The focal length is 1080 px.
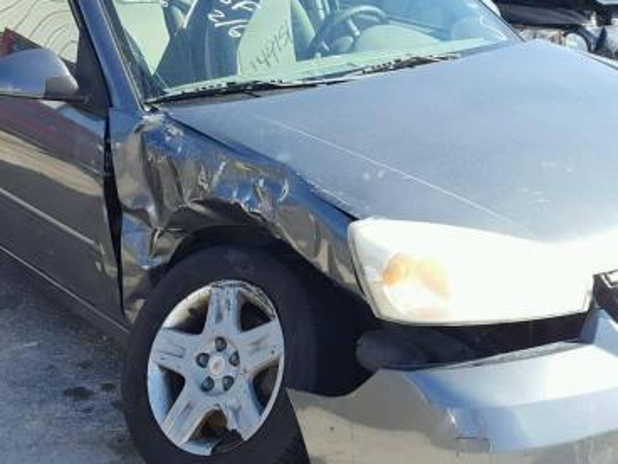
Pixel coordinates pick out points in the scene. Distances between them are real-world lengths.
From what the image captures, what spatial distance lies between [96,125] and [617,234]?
66.4 inches

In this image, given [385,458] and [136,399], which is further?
[136,399]

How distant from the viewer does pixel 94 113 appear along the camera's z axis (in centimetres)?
343

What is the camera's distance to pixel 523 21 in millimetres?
6751

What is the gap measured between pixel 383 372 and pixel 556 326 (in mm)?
425

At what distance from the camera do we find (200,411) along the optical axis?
3035 millimetres

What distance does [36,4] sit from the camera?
3.86m

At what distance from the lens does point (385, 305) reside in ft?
8.20

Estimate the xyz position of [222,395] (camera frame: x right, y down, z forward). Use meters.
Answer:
(-0.24, 0.45, 2.98)

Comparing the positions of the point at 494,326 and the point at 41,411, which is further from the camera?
the point at 41,411

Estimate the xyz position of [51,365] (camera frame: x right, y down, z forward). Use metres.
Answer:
(-0.98, 0.51, 4.14)

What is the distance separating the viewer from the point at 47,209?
149 inches

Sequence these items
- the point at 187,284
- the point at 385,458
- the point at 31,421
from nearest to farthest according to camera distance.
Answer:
the point at 385,458 → the point at 187,284 → the point at 31,421

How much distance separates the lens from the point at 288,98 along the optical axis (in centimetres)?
329

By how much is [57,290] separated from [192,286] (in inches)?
41.4

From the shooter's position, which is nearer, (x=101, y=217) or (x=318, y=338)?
(x=318, y=338)

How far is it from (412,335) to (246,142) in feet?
2.56

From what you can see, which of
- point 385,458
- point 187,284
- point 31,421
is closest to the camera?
point 385,458

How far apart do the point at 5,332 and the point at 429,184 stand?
2.37 metres

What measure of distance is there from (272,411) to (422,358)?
0.50m

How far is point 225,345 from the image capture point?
9.78 feet

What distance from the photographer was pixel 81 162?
349cm

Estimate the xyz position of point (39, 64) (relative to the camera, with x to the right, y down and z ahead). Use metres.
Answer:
(-0.85, -0.53, 3.45)
